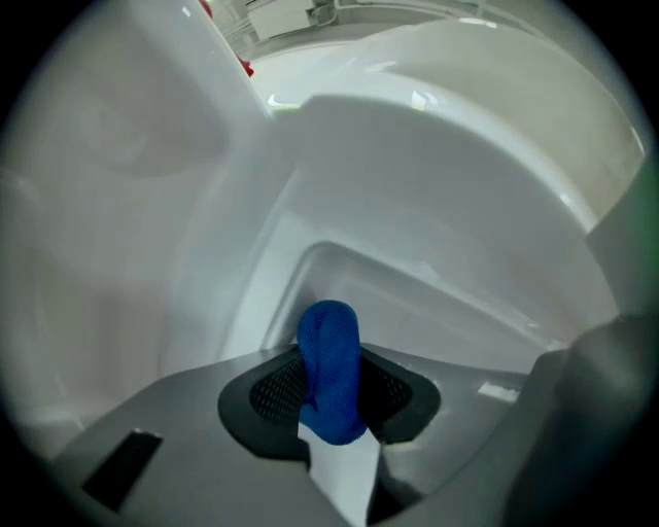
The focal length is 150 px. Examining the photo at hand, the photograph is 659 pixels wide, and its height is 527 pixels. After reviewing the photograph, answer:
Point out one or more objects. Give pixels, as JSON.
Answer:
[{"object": "water dispenser cabinet", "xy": [443, 196]}, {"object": "blue cloth", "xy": [327, 334]}]

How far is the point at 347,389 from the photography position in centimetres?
7.4
